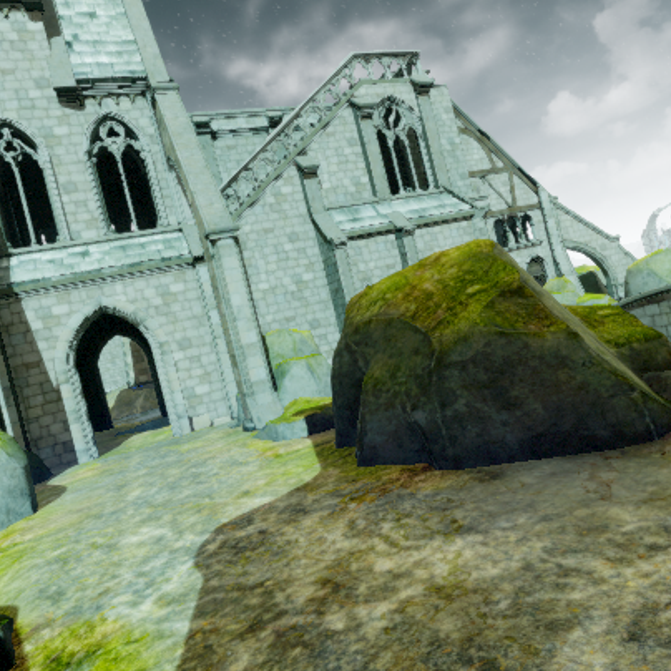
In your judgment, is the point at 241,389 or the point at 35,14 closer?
the point at 241,389

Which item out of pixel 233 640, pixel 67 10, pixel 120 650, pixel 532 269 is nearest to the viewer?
pixel 233 640

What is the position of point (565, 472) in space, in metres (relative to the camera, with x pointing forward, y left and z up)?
(6.21, -2.74, -1.62)

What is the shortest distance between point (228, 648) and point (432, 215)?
21.2m

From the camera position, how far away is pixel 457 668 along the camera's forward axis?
3440 millimetres

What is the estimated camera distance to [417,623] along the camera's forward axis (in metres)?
4.04

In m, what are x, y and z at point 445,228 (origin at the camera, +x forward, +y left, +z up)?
(23.10, -4.92, 4.73)

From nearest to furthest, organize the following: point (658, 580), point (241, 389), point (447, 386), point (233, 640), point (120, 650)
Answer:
point (658, 580)
point (233, 640)
point (120, 650)
point (447, 386)
point (241, 389)

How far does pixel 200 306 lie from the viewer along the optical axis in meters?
19.0

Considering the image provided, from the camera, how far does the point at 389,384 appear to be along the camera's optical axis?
8.60 m

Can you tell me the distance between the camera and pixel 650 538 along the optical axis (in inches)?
170

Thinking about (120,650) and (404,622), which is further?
(120,650)

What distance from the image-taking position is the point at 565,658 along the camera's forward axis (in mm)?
3246

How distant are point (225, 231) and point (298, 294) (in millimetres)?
6925

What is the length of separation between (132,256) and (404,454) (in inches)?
534

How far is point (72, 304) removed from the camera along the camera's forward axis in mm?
17601

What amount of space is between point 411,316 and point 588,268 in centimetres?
3327

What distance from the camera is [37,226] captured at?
27.5 meters

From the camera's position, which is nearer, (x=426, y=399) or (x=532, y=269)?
(x=426, y=399)

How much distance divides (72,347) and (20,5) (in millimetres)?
11758

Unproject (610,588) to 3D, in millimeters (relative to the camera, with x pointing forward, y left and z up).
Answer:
(3817, -2014, -1843)

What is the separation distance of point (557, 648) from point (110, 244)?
1840 cm

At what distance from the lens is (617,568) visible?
404 centimetres
